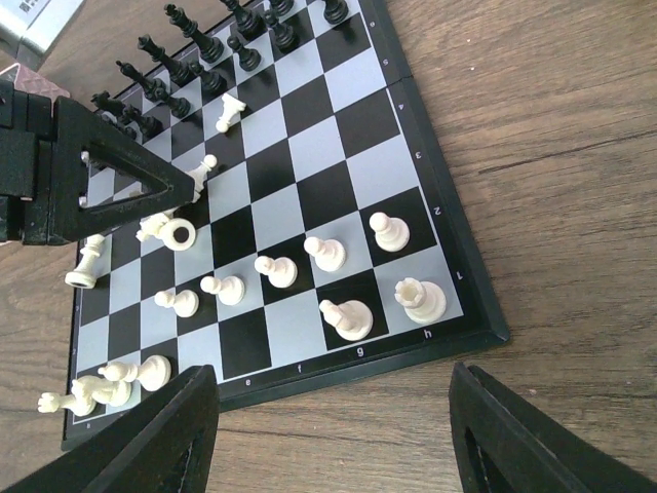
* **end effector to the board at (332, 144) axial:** 15.4 cm
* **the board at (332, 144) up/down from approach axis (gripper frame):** up 2.9 cm
